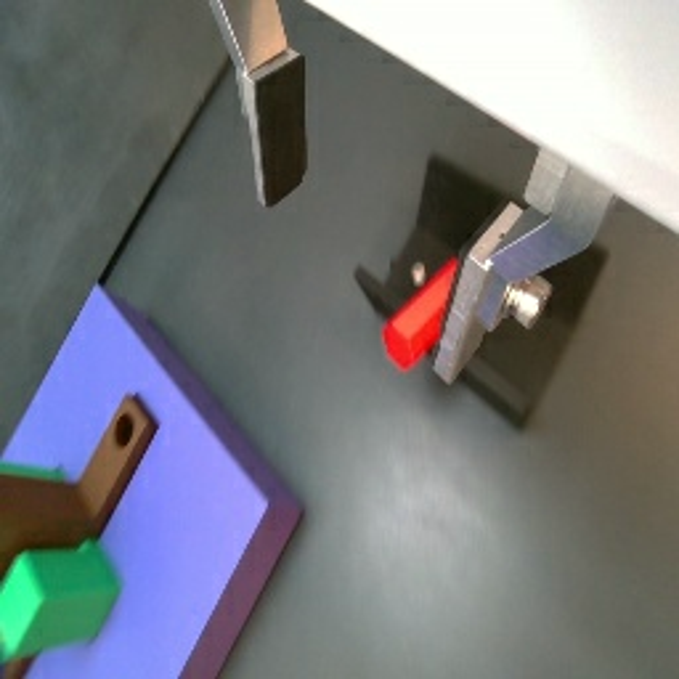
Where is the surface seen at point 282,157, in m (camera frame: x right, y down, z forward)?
(-0.019, -0.055, 0.165)

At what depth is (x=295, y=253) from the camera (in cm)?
35.3

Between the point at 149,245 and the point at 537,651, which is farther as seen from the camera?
the point at 149,245

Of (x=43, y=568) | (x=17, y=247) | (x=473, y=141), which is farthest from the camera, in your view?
(x=17, y=247)

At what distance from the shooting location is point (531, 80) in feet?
0.21

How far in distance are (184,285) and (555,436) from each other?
321 mm

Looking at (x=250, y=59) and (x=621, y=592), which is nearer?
(x=250, y=59)

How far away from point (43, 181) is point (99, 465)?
0.25 meters

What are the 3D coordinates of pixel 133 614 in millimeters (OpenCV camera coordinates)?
(-128, 132, 266)

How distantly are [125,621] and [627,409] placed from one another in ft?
1.06

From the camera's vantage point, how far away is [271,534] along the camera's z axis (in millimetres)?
268

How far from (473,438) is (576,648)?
0.10 metres

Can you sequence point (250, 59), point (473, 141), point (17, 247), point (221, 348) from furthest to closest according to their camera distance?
point (17, 247) → point (221, 348) → point (473, 141) → point (250, 59)

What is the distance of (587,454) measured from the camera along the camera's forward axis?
0.787ft

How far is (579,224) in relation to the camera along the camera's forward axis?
0.286 feet

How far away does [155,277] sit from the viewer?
1.350 ft

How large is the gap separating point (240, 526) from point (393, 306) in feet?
0.45

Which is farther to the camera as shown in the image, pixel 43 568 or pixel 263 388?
pixel 263 388

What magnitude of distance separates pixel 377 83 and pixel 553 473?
0.898 ft

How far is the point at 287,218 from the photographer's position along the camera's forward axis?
14.39 inches

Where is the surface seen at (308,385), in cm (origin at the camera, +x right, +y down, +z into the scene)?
(-1.7, 2.5, 31.8)

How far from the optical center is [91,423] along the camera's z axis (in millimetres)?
322

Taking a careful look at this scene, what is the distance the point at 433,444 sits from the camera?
0.27 metres
